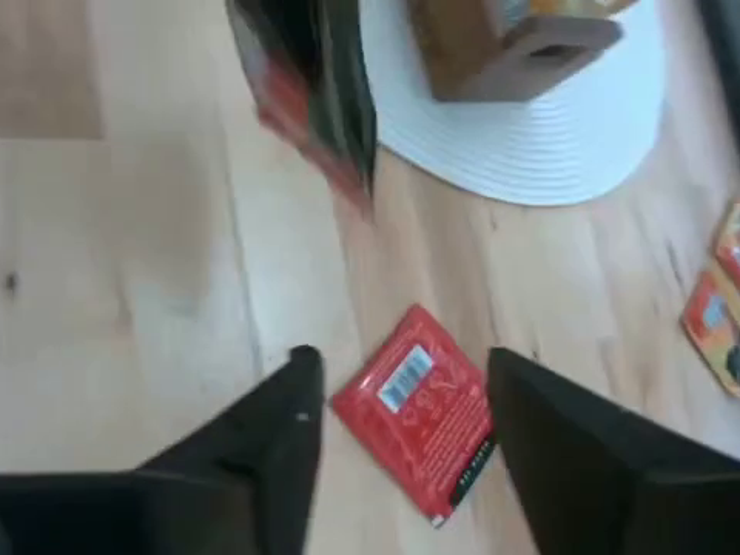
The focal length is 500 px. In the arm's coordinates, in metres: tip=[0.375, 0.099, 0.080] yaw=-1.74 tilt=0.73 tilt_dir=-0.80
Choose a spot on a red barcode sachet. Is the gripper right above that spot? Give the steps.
Red barcode sachet: pixel (410, 406)
Going straight down, the gripper lands at: (270, 372)
Error right in the image ≈ 0.062 m
Error up in the image ≈ -0.014 m
Image right, in the arm's axes = (cos(yaw), sin(yaw)) = (cos(-1.74), sin(-1.74)) = (-0.168, -0.986)
Image up, in the arm's axes = (-sin(yaw), cos(yaw)) = (0.986, -0.168)
Move = error right × image right + error up × image up = 0.062 × (-0.168, -0.986) + (-0.014) × (0.986, -0.168) = (-0.024, -0.059) m
Target = tip + move = (0.375, 0.099) + (-0.024, -0.059) = (0.351, 0.040) m
Distance to move = √((-0.024)² + (-0.059)²) = 0.064 m
Lined up (within 0.02 m)? 0.064 ≥ 0.02, so no
